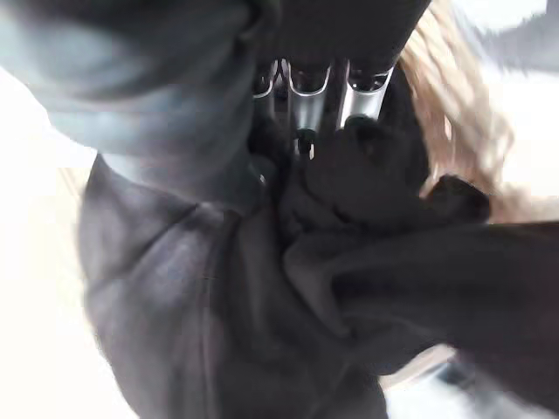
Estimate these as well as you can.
<question>Depth of the surface at (142, 171) from the viewer (cm)?</question>
<answer>~7.7 cm.</answer>
<question>Depth of the surface at (517, 254) from the viewer (cm)?</question>
<answer>~7.2 cm.</answer>
<question>Depth of the surface at (334, 52) from the viewer (cm)?</question>
<answer>~7.3 cm.</answer>
<question>Depth of the surface at (549, 370) from the viewer (cm)?</question>
<answer>~6.7 cm.</answer>
<question>Depth of the surface at (252, 176) from the viewer (cm)?</question>
<answer>~9.2 cm.</answer>
<question>Depth of the surface at (542, 318) from the viewer (cm)?</question>
<answer>~6.7 cm.</answer>
